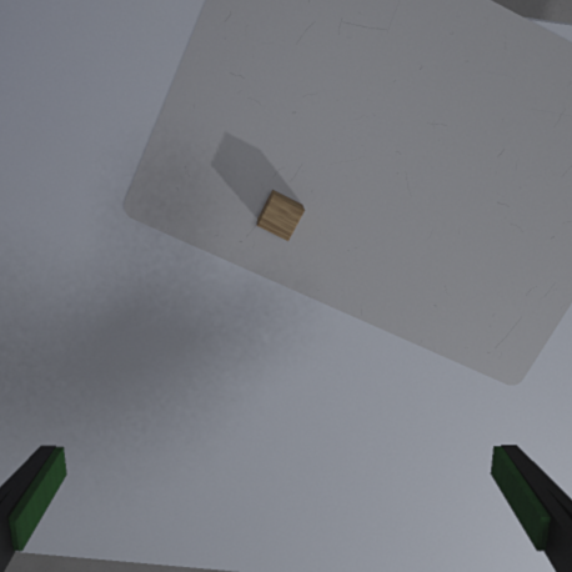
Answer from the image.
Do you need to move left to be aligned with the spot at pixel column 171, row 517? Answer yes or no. yes
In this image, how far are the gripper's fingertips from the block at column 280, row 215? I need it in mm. The gap between the jaw tips and the block at column 280, row 215 is about 273 millimetres.
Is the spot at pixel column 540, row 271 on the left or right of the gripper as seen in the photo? For alignment with the spot at pixel column 540, row 271, the direction of travel is right.
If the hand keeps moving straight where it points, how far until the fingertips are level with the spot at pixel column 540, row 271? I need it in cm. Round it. Along the gripper's pointing direction, the spot at pixel column 540, row 271 lies ahead of the fingertips by 30 centimetres.
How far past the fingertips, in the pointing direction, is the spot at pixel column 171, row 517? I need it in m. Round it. Projected onto the approach axis, the distance from the fingertips to the spot at pixel column 171, row 517 comes to 0.30 metres.
